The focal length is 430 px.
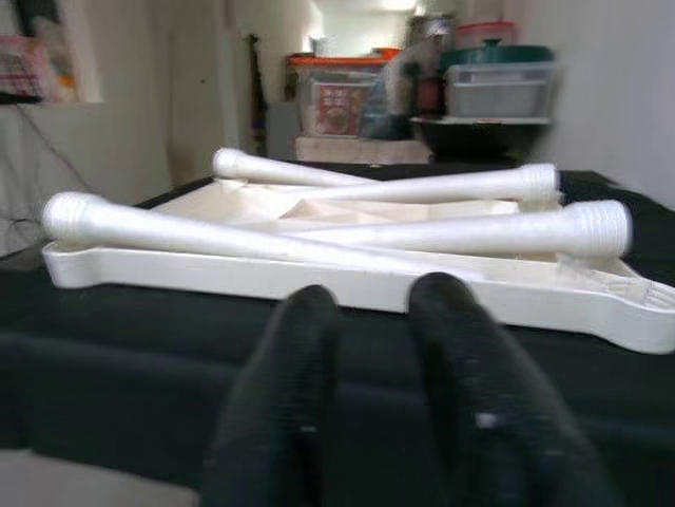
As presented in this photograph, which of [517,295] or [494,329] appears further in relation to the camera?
[517,295]

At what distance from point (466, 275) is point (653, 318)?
0.397 feet

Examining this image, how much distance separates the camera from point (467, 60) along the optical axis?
3.750 feet

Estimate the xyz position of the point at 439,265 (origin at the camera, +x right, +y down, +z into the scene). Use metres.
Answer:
(0.081, 0.014, 0.342)

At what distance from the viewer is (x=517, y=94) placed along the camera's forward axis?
1116 mm

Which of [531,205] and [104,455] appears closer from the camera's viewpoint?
[104,455]

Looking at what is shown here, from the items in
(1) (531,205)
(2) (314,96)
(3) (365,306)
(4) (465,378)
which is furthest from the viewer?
(2) (314,96)

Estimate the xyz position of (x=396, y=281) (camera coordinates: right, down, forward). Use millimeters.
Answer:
(45, 25, 328)

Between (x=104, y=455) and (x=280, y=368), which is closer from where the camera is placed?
(x=280, y=368)

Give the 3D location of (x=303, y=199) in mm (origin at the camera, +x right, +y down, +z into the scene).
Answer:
(-45, -66, 577)

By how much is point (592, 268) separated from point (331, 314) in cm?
31.9

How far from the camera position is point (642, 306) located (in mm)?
284

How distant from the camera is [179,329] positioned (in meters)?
0.32

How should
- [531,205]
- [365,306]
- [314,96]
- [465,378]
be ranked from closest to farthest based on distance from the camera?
1. [465,378]
2. [365,306]
3. [531,205]
4. [314,96]

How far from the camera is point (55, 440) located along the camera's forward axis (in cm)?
31.8

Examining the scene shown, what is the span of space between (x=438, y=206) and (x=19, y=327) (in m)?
0.46

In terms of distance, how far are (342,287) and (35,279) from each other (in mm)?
297

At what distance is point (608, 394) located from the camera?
0.25m

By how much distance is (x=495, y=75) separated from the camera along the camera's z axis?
1.12 meters

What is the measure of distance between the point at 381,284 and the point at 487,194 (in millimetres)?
288

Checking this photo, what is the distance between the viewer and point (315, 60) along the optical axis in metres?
1.47

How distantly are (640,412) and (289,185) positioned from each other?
0.51m

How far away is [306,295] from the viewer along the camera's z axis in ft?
0.29
